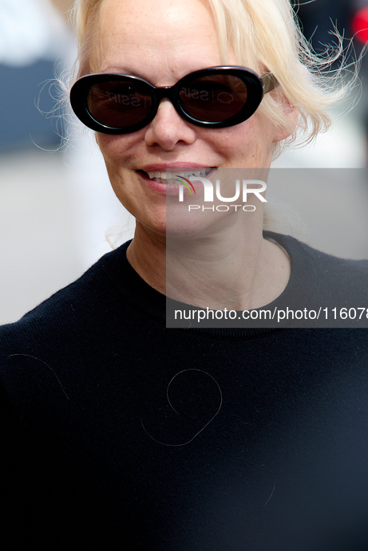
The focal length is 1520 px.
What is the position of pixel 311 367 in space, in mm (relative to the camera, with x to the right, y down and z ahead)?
(214, 153, 2554)

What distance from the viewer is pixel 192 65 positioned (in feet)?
7.17

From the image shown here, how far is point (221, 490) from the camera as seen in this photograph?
2329 mm

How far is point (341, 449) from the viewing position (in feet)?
8.23

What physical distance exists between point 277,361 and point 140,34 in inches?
24.2

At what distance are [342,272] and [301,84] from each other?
51 centimetres

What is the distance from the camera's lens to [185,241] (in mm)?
2496

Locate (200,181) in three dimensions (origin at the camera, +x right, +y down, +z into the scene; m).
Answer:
(0.03, -0.14, 2.29)

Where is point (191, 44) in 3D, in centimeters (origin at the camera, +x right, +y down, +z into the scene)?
(1, -33, 219)

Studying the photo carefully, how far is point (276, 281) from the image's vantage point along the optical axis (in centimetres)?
277

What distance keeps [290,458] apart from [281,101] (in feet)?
1.89

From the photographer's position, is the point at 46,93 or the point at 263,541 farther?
the point at 46,93

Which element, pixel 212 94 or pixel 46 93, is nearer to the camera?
pixel 212 94

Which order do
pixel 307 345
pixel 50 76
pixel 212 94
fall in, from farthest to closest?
pixel 50 76, pixel 307 345, pixel 212 94

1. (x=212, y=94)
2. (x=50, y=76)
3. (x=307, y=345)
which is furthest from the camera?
(x=50, y=76)

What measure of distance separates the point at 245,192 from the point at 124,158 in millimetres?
218

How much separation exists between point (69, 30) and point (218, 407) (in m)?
0.88

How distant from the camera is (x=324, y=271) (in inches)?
111

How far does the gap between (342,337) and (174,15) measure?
0.72 meters

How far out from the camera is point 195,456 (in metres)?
2.34

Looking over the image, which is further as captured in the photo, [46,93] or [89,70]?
[46,93]

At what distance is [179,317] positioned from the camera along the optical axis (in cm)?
251

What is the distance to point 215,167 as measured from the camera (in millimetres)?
2320
